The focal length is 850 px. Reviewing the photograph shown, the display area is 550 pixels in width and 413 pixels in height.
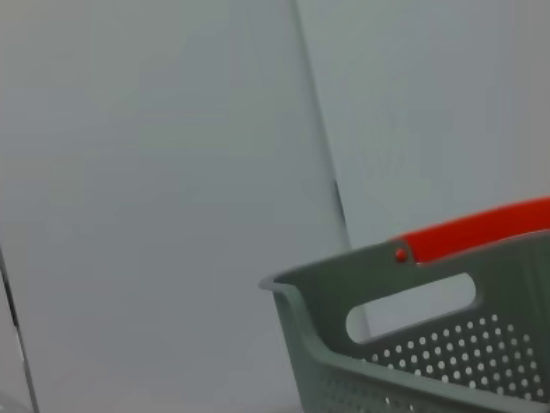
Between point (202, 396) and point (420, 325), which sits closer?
point (420, 325)

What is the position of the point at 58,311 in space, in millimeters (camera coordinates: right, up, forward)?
(-216, -104, 848)

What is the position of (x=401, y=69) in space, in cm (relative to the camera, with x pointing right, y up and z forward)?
(12.2, 13.1, 81.5)

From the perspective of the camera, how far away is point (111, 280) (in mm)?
868

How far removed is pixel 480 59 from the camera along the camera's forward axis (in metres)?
0.72

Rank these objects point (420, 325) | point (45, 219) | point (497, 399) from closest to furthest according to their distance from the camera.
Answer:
point (497, 399) < point (420, 325) < point (45, 219)

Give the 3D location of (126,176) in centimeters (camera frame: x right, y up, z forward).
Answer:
(-15.4, 3.1, 87.7)

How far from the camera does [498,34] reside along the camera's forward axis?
69.8 centimetres

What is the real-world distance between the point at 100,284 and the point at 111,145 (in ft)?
0.47

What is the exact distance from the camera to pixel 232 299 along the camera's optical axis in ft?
3.01

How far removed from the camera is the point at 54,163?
2.787ft

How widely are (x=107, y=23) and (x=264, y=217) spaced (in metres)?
0.27

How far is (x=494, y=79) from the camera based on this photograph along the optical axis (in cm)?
71.3

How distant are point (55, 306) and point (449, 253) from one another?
41.1 cm

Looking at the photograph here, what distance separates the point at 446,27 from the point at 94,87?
358mm

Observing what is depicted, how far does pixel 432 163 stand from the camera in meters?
0.81

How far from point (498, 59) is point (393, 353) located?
263 mm

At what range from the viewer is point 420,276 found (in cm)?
62.3

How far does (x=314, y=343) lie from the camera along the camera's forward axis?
486mm

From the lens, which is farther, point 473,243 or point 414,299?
point 414,299

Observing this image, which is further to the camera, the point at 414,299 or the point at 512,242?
the point at 414,299

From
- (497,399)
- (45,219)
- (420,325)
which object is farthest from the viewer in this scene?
(45,219)

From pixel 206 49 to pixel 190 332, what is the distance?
0.991ft
